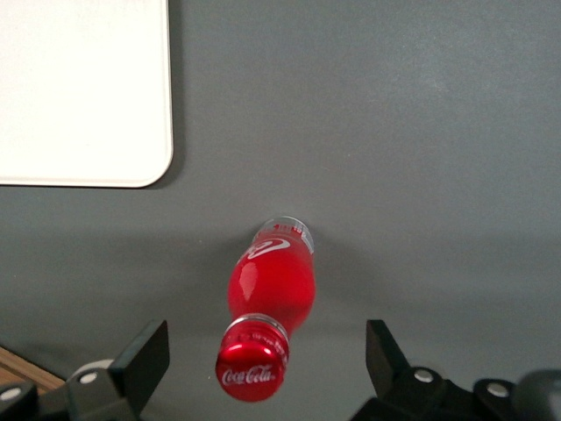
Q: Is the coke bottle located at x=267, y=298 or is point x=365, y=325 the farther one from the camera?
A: Point x=365, y=325 is deeper.
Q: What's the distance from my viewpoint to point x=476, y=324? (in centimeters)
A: 30.9 centimeters.
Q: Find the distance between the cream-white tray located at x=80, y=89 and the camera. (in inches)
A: Maybe 11.2 inches.
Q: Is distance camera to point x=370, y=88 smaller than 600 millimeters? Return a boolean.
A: true
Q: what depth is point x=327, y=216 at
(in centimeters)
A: Around 29.7 centimeters.
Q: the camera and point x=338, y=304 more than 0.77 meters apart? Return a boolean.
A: false
